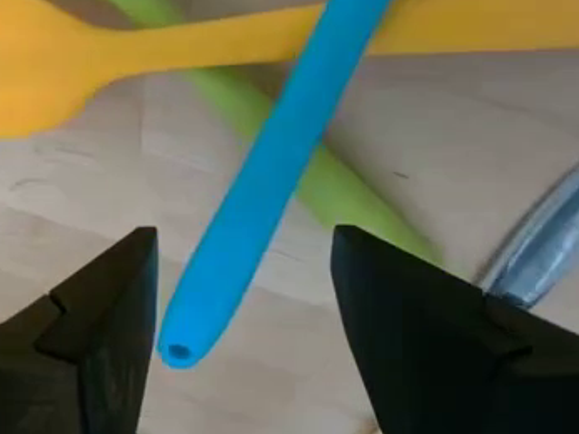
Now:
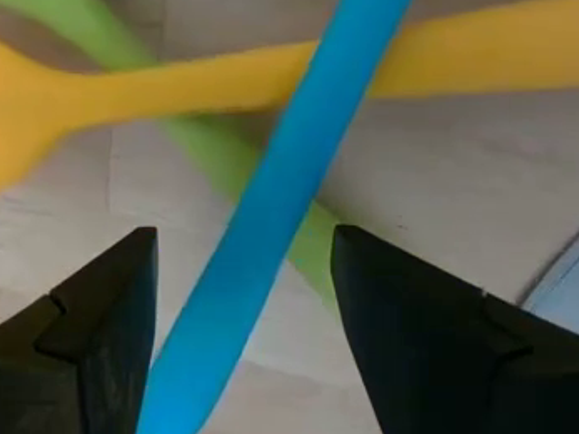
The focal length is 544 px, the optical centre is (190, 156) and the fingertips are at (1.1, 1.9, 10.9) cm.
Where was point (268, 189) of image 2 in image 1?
[277, 140]
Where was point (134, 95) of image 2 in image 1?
[165, 49]
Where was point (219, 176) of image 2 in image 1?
[237, 122]
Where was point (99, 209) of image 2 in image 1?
[132, 151]
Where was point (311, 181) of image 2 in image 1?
[315, 133]
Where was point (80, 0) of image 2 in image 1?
out of view
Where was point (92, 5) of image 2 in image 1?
out of view
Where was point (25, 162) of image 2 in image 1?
[68, 109]
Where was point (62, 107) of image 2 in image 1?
[100, 60]
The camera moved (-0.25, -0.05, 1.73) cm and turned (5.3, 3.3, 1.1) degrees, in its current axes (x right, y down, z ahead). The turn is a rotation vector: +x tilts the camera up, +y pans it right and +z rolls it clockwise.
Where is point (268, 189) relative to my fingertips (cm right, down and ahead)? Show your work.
Match in image 1: (277, 140)
Lens distortion: small
Corrected for the turn = (277, 140) rotated by (-5.3, -3.3, -1.1) degrees = (245, 189)
Parallax in x = 245 - 268 = -23 px
Pixels from centre = 245 - 190 = 55 px
Depth = (focal length · move right - pixels from centre · move ahead) / parallax = (544 · (-0.25) - 55 · 1.73) / (-23) = (-136 - 95.15) / (-23) = -231.15 / (-23) = 10.1 cm
Right of the camera = (x - centre x) · depth / focal length = (268 - 190) · 10.1 / 544 = 1.4 cm
Down from the camera = (y - centre y) · depth / focal length = (189 - 156) · 10.1 / 544 = 0.6 cm
From the fingertips = (right, down, depth) - fingertips = (1.4, 0.6, 10.1) - (1.1, 1.9, 10.9) = (0.3, -1.3, -0.8) cm
Would the fingertips close on that exact spot? maybe
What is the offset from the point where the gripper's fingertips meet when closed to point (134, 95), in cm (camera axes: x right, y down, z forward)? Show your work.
Match in image 1: (165, 49)
Lens distortion: small
Corrected for the turn = (165, 49) rotated by (-5.3, -3.3, -1.1) degrees = (132, 101)
Parallax in y = 101 - 95 = 6 px, too small to triangulate
Depth by eye ≈ 11.1 cm
Right of the camera = (x - centre x) · depth / focal length = (134 - 190) · 11.1 / 544 = -1.1 cm
Down from the camera = (y - centre y) · depth / focal length = (95 - 156) · 11.1 / 544 = -1.2 cm
From the fingertips = (right, down, depth) - fingertips = (-1.1, -1.2, 11.1) - (1.1, 1.9, 10.9) = (-2.2, -3.1, 0.2) cm
Would the fingertips close on that exact spot? no
